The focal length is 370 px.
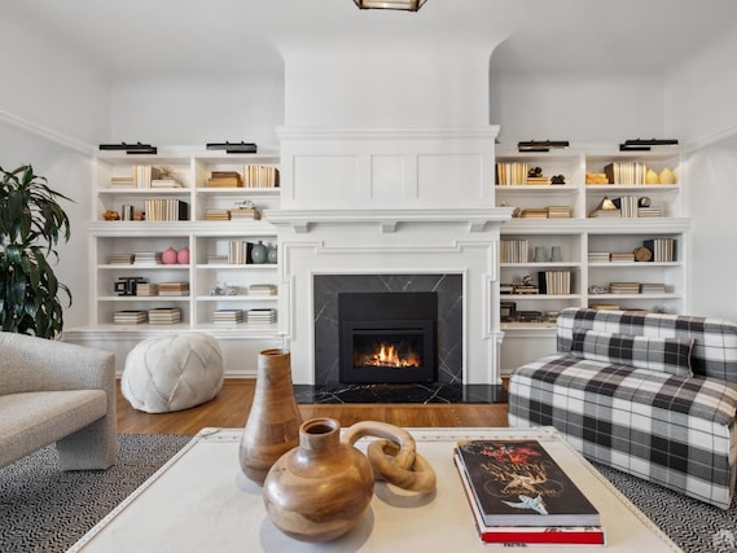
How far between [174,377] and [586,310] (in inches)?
110

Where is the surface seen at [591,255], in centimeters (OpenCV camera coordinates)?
(215, -20, 346)

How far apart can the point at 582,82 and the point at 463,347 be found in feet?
9.49

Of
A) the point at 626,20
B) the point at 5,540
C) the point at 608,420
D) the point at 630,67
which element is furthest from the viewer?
the point at 630,67

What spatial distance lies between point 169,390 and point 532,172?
3539mm

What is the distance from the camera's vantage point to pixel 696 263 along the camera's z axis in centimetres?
325

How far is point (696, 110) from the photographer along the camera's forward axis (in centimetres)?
319

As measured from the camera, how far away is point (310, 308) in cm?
310

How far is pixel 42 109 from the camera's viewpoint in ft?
10.1

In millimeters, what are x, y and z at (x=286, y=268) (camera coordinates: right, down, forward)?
(-666, -63, 3101)

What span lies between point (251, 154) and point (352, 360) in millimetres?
2165

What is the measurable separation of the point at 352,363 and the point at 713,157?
11.7 ft

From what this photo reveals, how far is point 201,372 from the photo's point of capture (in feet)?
9.01

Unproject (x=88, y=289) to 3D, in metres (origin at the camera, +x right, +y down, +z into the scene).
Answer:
(-2.58, 0.12, 3.57)

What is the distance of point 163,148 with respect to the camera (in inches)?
141

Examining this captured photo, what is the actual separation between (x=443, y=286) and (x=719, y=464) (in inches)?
76.8

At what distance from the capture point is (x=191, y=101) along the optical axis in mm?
3775

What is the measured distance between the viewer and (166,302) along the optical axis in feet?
12.6

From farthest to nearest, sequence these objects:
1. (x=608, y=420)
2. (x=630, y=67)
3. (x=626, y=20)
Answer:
(x=630, y=67), (x=626, y=20), (x=608, y=420)

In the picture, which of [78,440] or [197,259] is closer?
[78,440]

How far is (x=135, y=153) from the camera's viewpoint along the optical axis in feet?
11.7

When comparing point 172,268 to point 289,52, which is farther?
point 172,268

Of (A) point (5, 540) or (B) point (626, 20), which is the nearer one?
(A) point (5, 540)
